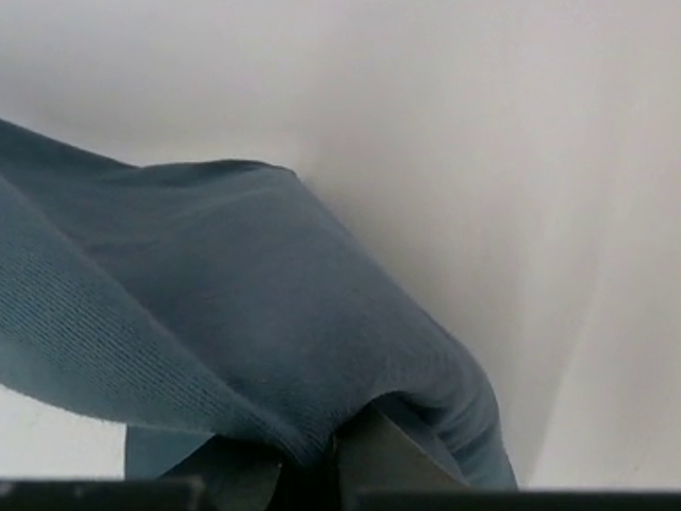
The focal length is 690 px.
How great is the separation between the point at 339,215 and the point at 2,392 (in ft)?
0.79

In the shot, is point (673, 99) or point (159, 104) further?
point (159, 104)

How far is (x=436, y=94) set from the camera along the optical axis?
1.427 feet

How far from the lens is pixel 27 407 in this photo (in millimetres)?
421

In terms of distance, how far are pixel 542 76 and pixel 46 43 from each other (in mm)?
346

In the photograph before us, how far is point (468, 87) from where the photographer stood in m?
0.43

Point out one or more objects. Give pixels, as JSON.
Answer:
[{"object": "cloth", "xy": [106, 296]}]

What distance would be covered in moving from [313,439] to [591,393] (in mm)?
316

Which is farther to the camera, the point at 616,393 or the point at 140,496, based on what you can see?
the point at 616,393

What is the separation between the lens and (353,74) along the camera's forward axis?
17.64 inches

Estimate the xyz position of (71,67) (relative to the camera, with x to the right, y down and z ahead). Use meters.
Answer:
(-0.191, -0.133, 0.486)

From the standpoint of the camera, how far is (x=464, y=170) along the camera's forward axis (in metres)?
0.42

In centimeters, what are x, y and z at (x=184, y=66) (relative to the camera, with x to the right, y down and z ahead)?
(-10.7, -12.9, 47.1)

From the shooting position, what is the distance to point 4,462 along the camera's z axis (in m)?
0.41

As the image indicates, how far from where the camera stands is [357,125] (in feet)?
1.44

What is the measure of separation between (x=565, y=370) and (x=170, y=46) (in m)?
0.33

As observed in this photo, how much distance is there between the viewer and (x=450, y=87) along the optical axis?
0.43 meters

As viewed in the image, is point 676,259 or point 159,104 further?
point 159,104
